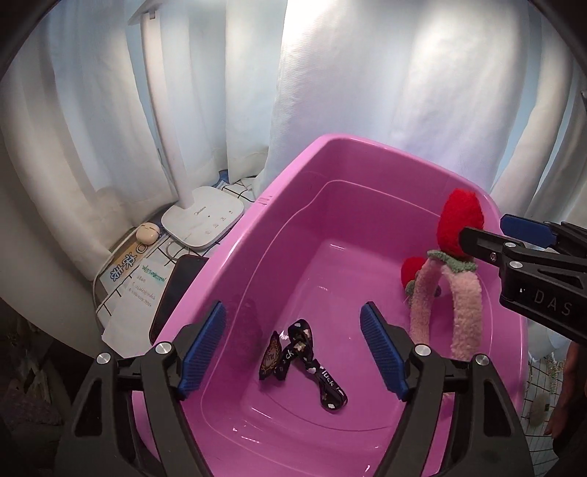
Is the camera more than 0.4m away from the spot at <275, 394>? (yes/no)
no
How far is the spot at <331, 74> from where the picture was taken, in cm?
20.5cm
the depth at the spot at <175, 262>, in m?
0.355m
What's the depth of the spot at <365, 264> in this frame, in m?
0.358m
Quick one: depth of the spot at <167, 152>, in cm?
30.7cm
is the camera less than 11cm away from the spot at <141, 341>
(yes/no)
no
